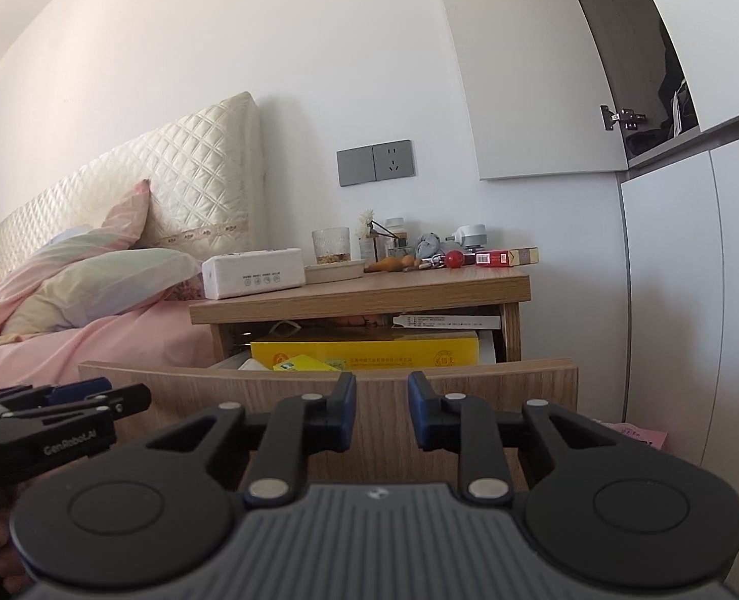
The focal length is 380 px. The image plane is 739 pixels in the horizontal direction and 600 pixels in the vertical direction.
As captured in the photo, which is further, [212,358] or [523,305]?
[523,305]

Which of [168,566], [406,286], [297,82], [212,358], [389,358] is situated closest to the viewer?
[168,566]

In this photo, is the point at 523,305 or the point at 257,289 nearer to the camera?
the point at 257,289

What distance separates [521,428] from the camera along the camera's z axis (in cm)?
8.7

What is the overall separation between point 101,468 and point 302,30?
3.394 feet

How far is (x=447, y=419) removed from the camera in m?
0.094

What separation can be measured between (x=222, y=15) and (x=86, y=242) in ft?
2.553

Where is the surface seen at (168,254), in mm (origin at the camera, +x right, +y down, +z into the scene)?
(-351, -78, 588)

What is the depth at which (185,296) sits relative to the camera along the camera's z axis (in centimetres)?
63.9

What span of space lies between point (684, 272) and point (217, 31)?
1.274 meters

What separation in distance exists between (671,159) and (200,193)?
951mm

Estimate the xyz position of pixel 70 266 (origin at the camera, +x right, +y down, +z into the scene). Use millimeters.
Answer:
(-490, -51, 471)

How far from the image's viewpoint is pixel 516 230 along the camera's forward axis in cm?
74.1

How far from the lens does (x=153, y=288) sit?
0.538 m

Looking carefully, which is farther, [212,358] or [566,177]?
[566,177]

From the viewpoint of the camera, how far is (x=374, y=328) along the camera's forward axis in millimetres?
457

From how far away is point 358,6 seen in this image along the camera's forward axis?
0.736 m

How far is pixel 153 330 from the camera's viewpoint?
48.6 cm

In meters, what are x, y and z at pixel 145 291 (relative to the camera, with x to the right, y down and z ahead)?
(-0.358, -0.012, 0.528)

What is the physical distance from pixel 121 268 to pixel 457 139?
2.286 feet

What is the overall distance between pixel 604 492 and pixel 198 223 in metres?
0.848

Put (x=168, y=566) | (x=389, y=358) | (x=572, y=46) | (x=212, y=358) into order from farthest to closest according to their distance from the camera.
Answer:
(x=572, y=46), (x=212, y=358), (x=389, y=358), (x=168, y=566)

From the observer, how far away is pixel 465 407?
94 millimetres
